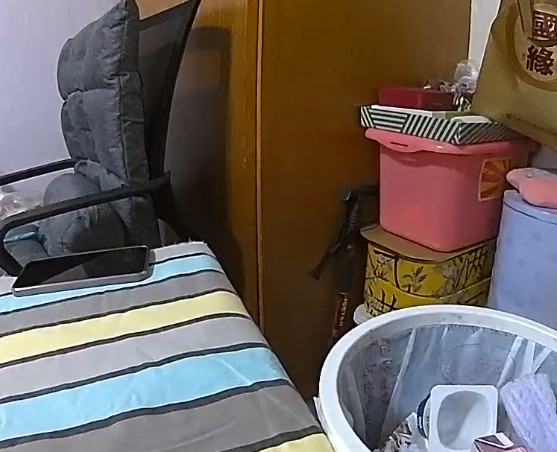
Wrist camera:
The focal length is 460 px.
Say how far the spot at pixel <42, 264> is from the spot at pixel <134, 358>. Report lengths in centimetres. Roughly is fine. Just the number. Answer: 25
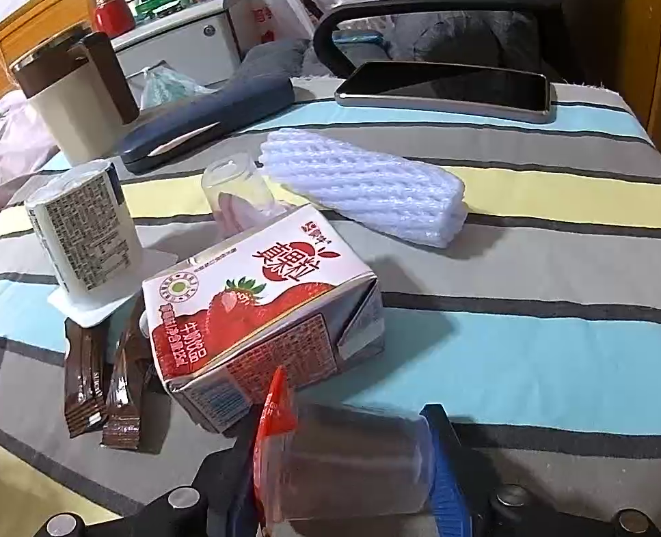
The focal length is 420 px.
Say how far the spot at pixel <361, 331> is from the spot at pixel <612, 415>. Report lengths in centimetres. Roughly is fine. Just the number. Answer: 9
